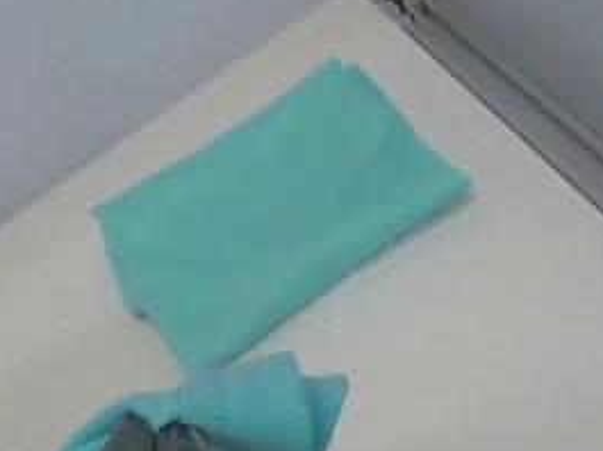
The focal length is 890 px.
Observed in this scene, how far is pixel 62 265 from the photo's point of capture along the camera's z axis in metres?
0.83

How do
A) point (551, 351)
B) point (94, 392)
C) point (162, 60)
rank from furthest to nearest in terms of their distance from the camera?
point (162, 60), point (94, 392), point (551, 351)

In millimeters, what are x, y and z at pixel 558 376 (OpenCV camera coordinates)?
(157, 94, 574)

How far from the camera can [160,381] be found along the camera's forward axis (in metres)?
0.70

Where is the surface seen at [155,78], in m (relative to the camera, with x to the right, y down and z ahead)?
(-0.144, -0.145, 0.882)

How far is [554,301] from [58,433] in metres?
0.39

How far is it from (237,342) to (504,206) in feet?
0.72

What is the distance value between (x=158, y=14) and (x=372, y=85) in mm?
210

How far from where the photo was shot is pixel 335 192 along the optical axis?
75.7cm

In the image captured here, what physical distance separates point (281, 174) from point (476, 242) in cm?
19.9

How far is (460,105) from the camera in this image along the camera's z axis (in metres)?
0.77

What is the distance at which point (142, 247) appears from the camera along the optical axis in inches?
31.21

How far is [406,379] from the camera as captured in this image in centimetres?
61.0

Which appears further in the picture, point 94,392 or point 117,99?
point 117,99

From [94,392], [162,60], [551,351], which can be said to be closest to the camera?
[551,351]

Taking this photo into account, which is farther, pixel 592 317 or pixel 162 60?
pixel 162 60

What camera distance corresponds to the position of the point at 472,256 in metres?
0.66

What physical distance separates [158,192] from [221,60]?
0.16 m

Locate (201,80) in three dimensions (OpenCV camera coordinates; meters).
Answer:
(-0.102, -0.145, 0.906)

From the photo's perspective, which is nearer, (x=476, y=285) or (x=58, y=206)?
(x=476, y=285)

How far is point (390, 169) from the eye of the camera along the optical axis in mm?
747

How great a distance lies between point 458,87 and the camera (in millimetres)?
779

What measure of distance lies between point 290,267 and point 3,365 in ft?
0.92
